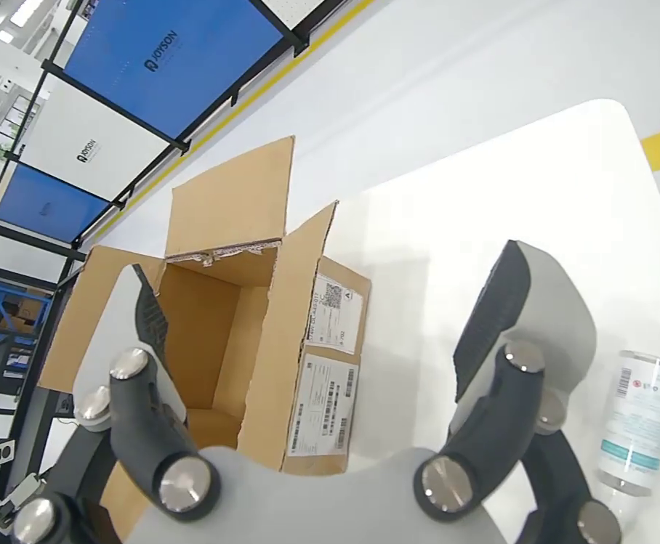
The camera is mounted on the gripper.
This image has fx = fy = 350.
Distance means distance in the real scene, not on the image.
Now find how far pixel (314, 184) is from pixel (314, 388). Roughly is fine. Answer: 1.4 m
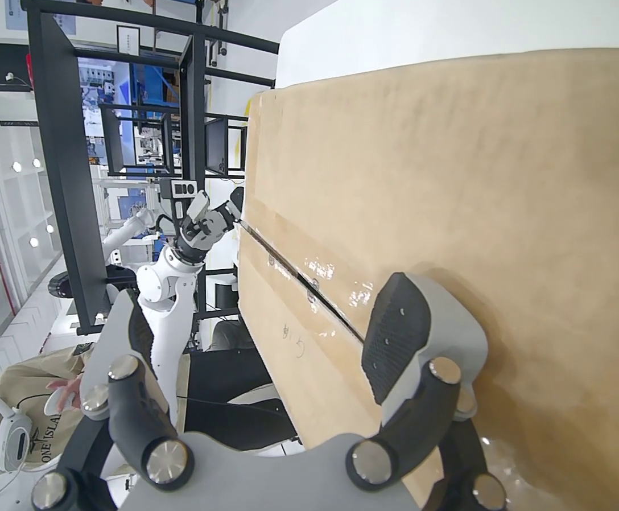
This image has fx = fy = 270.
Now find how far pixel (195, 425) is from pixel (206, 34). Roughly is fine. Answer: 1.0 m
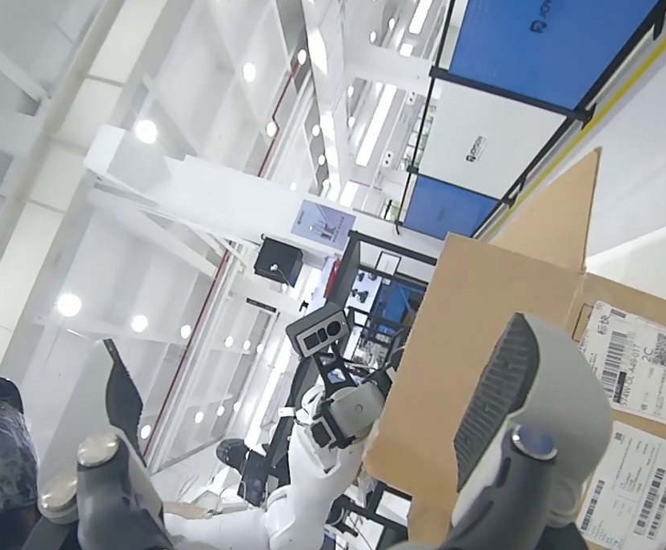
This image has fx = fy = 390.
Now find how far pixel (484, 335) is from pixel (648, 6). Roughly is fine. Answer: 2.7 m
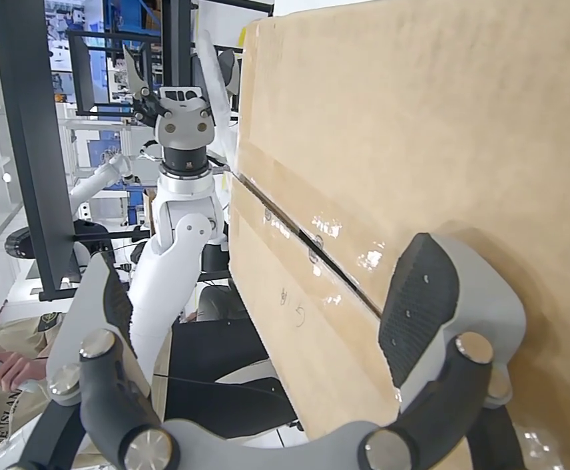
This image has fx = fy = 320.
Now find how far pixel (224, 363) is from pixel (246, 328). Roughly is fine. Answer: 0.1 m
